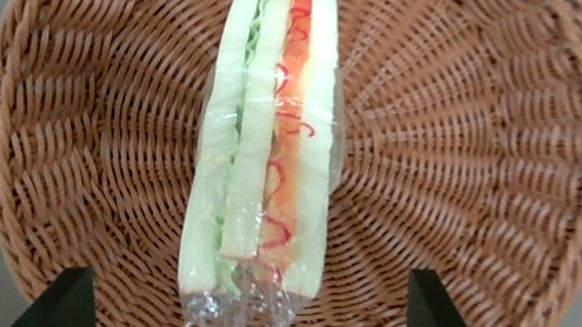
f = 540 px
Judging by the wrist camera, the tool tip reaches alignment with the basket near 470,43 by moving up.
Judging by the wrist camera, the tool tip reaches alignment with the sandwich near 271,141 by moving up.
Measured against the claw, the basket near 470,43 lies right.
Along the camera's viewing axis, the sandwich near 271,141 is 19.9 centimetres out.
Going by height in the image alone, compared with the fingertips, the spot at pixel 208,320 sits lower.
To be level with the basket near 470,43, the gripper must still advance 12.5 centimetres.
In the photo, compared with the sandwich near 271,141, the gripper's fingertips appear lower.
